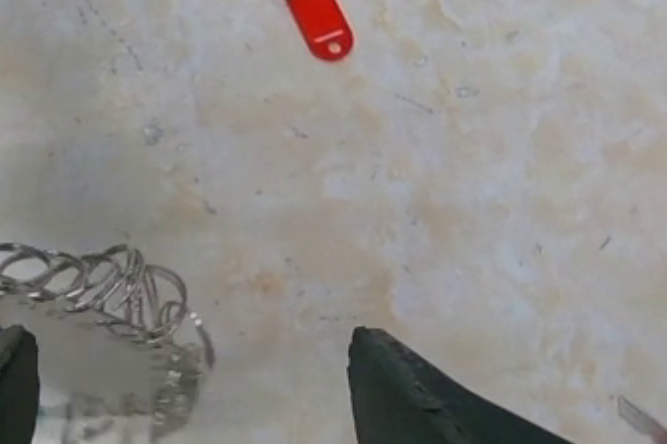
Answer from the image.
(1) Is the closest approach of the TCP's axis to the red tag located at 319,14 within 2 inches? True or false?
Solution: False.
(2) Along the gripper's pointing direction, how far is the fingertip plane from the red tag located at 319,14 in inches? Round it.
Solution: 9 inches.
